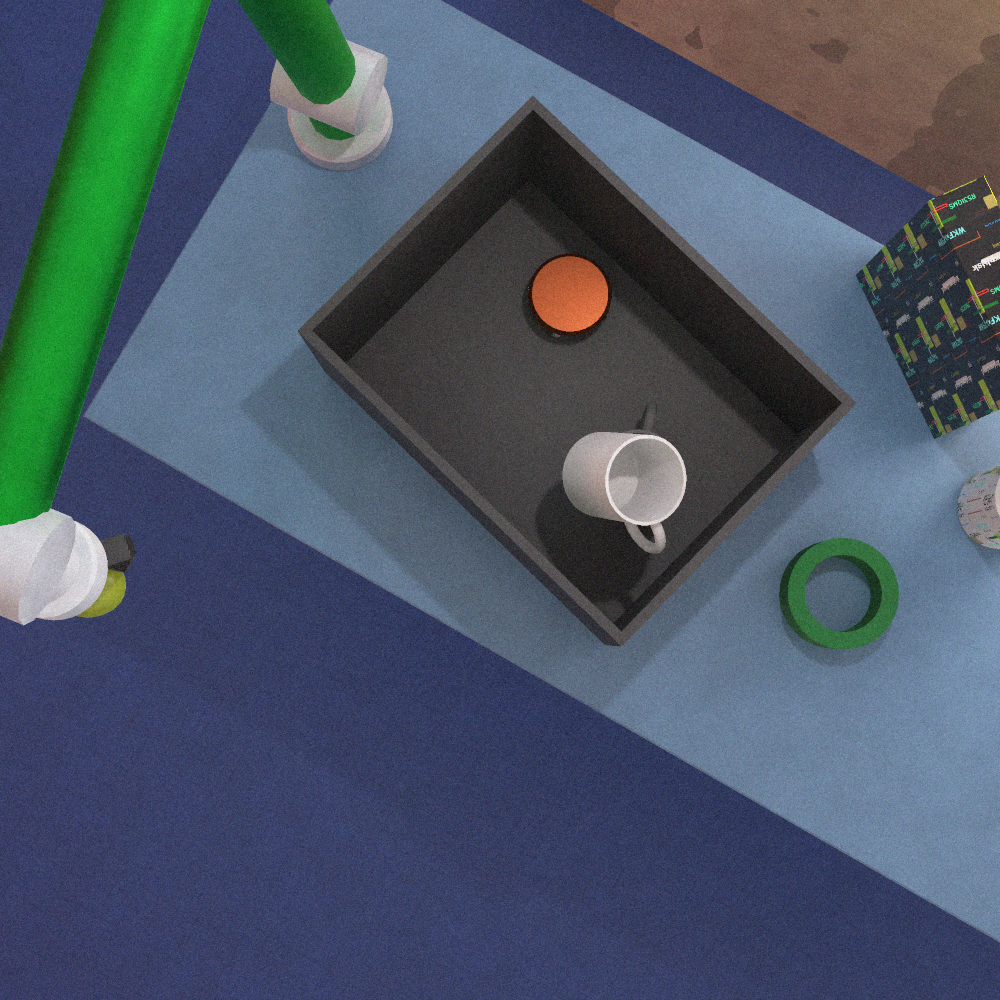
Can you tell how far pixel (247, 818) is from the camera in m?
2.22 meters
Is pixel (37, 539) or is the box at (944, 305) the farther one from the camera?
the box at (944, 305)
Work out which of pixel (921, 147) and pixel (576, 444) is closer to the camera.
pixel (576, 444)
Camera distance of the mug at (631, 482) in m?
1.48 meters
